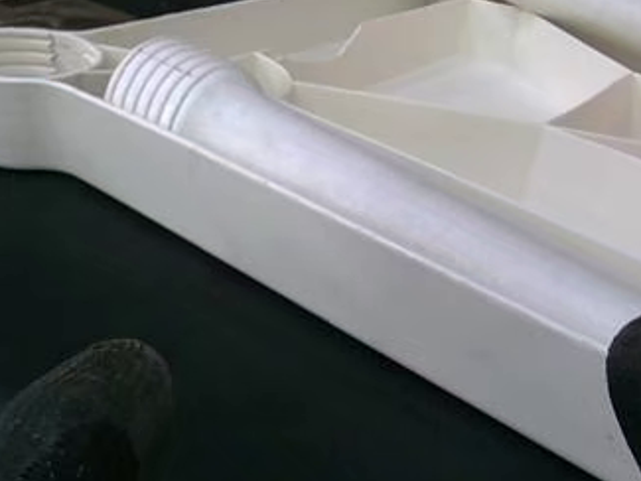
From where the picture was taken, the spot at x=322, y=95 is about 293 millimeters away.
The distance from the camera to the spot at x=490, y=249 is 207 millimeters.
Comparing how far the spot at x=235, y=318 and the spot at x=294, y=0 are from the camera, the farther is the spot at x=294, y=0.
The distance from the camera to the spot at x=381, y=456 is 193 millimeters.
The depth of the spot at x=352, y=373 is 217 millimeters.
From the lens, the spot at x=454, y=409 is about 210 millimeters away.
